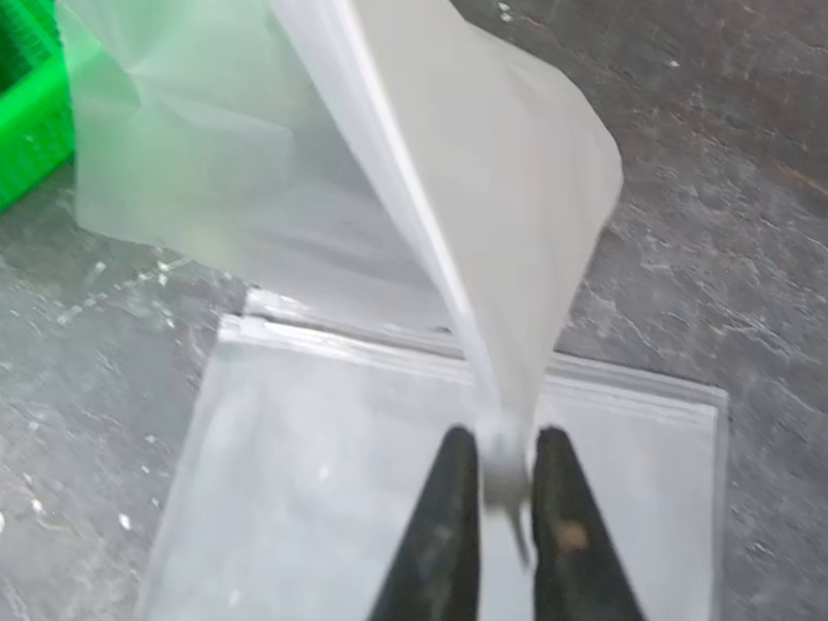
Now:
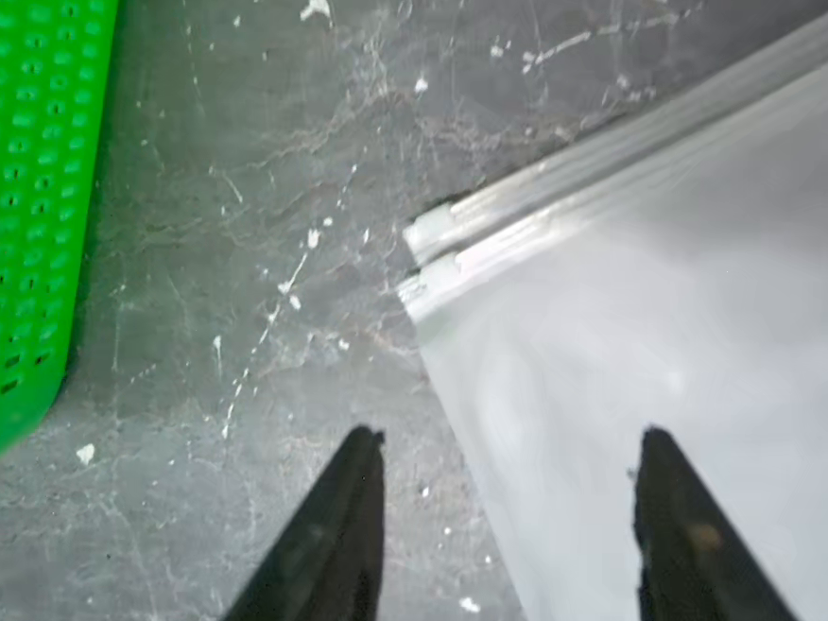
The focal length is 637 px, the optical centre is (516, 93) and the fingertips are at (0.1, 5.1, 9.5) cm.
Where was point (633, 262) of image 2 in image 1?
[349, 394]
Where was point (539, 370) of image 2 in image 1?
[261, 414]
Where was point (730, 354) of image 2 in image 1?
[360, 477]
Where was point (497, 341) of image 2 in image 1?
[252, 383]
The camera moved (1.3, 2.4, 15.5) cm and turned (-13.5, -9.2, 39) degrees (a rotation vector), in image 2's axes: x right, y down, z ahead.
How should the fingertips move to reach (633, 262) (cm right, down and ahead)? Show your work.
Same point in image 1: (349, 394)
Lens distortion: small, but non-square pixels can throw off triangulation
Estimated depth ≈ 18.0 cm
Right of the camera ≈ 3.3 cm
Down from the camera ≈ 4.5 cm
From the fingertips = (right, down, depth) − fingertips = (3.3, 4.5, 18.0) − (0.1, 5.1, 9.5) = (3.2, -0.6, 8.5) cm
If I closed now, would that point be between the fingertips? no
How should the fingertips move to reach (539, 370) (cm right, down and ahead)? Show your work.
Same point in image 1: (261, 414)
Lens distortion: small, but non-square pixels can throw off triangulation
Estimated depth ≈ 18.4 cm
Right of the camera ≈ 0.7 cm
Down from the camera ≈ 7.5 cm
From the fingertips = (right, down, depth) − fingertips = (0.7, 7.5, 18.4) − (0.1, 5.1, 9.5) = (0.6, 2.4, 8.9) cm
If I closed now, would that point be between the fingertips? no
